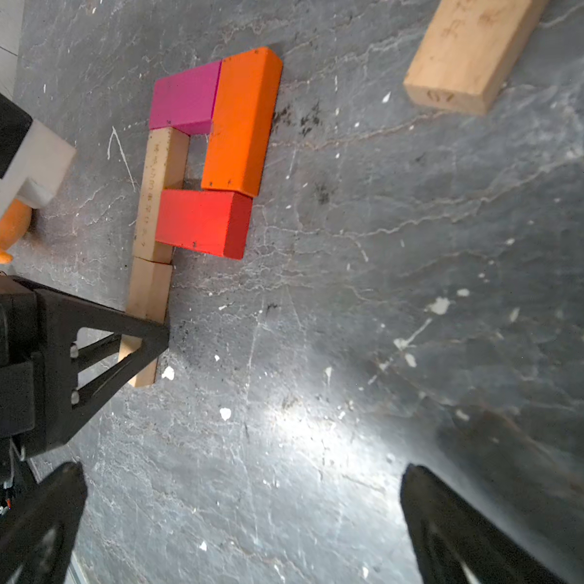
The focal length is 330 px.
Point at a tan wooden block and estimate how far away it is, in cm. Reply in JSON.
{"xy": [477, 35], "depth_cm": 9.6}
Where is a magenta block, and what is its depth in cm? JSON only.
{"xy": [185, 92], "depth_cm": 18.6}
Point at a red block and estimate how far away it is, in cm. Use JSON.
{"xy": [201, 217], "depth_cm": 17.3}
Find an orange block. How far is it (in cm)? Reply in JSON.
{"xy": [250, 74], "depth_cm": 15.4}
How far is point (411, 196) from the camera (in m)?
0.119
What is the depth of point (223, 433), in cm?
17.7
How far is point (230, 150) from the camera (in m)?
0.161
